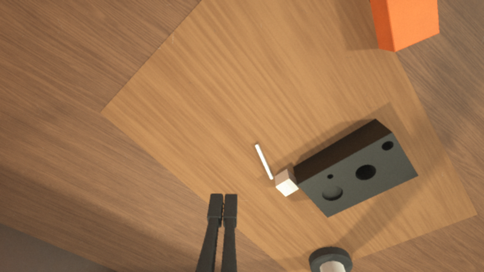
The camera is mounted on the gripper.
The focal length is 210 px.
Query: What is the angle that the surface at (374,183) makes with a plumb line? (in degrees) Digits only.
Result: 90
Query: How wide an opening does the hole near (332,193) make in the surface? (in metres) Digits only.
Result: 0.032
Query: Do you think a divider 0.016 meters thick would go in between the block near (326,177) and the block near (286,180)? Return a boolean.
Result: false
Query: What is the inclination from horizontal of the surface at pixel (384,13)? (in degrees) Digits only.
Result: 89
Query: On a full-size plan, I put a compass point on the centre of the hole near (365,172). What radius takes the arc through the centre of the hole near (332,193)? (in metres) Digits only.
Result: 0.058
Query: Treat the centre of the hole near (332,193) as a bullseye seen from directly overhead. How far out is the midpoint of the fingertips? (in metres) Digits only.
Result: 0.201
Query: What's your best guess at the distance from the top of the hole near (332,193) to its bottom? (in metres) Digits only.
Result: 0.006
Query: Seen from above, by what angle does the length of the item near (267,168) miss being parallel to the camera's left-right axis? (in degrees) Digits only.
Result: 67
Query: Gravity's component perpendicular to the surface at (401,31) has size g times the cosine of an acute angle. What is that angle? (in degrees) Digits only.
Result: 0
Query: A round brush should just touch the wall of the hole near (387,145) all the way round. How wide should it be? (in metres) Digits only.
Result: 0.015
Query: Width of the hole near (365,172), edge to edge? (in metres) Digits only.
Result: 0.029
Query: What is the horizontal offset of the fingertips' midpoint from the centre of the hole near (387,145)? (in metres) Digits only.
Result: 0.205
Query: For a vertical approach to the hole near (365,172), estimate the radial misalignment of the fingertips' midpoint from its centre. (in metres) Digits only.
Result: 0.207
